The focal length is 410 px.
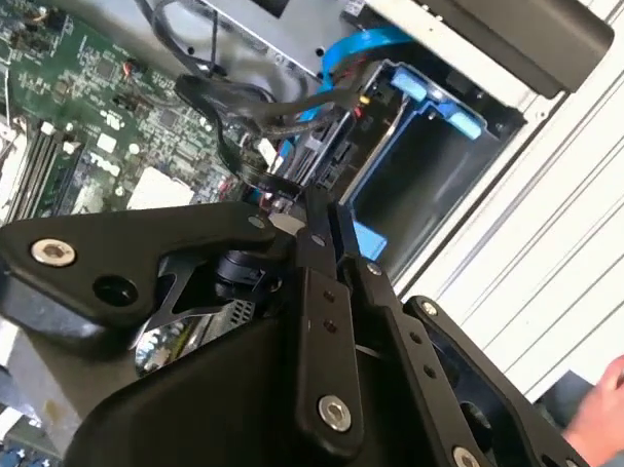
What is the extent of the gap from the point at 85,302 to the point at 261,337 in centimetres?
3.4

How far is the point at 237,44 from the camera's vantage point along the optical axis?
1.040 ft

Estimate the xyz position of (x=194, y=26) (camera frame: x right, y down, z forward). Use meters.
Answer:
(-0.091, -0.162, 0.313)

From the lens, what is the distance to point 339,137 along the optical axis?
209 millimetres

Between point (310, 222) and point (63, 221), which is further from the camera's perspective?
point (310, 222)

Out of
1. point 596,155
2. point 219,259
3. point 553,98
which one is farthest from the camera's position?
point 596,155

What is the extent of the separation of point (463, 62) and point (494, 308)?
0.968 feet

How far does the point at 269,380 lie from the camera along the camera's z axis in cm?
7.5

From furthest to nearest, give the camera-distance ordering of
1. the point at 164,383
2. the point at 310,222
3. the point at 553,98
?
1. the point at 553,98
2. the point at 310,222
3. the point at 164,383

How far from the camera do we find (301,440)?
6.0 centimetres

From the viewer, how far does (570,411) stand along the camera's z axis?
643 millimetres

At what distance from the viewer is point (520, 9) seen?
0.163m

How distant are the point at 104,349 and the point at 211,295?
41mm

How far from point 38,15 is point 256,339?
0.346 metres

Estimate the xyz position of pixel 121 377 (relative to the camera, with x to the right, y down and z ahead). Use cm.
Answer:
(-3.2, 2.4, 6.7)

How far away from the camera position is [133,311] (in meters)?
0.069

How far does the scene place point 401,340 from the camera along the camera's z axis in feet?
0.301

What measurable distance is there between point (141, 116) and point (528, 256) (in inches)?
14.31

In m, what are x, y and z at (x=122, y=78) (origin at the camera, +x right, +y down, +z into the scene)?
(-0.150, -0.123, 0.317)

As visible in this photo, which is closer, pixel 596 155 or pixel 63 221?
pixel 63 221

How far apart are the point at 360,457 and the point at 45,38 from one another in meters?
0.373

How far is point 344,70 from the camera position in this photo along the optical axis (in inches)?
8.18

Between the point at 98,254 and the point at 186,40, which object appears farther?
the point at 186,40
